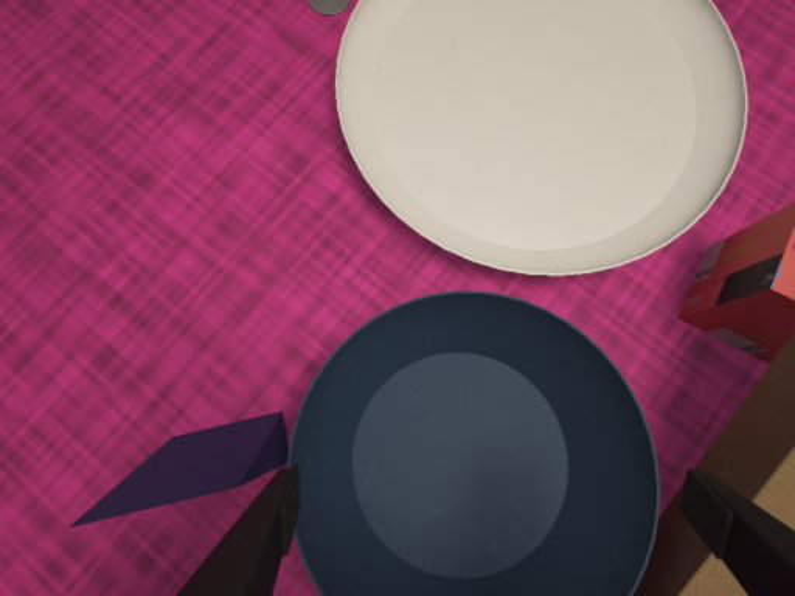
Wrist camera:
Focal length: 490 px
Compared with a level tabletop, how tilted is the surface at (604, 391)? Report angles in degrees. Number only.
66
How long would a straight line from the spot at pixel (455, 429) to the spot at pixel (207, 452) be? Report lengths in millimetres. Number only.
107
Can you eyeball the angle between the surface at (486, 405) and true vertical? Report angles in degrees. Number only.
90
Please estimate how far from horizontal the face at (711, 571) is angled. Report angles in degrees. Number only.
25
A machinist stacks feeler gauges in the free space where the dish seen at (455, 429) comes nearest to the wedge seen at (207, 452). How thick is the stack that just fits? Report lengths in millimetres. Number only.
8
